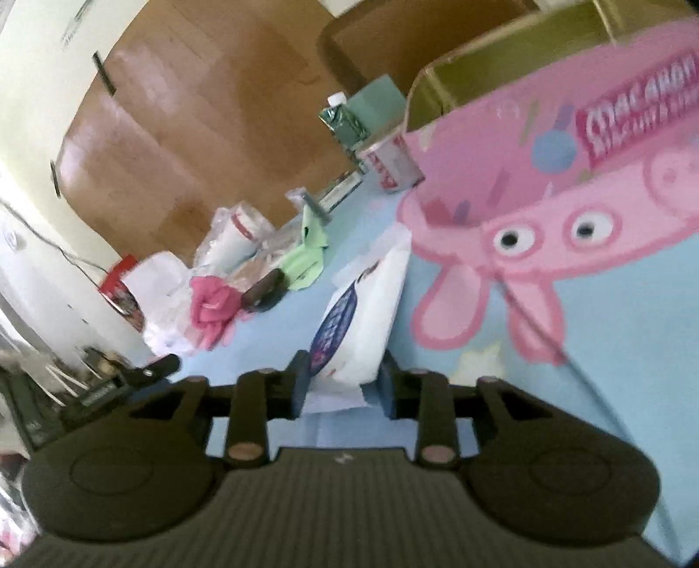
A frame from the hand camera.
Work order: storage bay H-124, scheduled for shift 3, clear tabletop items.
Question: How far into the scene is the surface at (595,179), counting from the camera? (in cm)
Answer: Its depth is about 13.6 cm.

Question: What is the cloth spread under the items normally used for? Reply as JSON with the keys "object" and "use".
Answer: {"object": "tablecloth", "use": "covering and protecting a table"}

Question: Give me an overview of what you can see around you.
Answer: I'm looking across a table with a light blue cloth printed with a pink cartoon character, and my dark gripper is around a white packet with a dark blue patch. A pink box stands on the right, and small items such as crumpled plastic, a pink cloth-like piece and a green piece lie further back. Behind them are large brown panels against a pale wall.

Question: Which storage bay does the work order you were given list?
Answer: The work order lists storage bay H-124.

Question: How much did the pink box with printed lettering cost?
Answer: Can't tell from the photo.

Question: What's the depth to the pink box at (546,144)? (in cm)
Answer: It's roughly 13.5 cm from the lens.

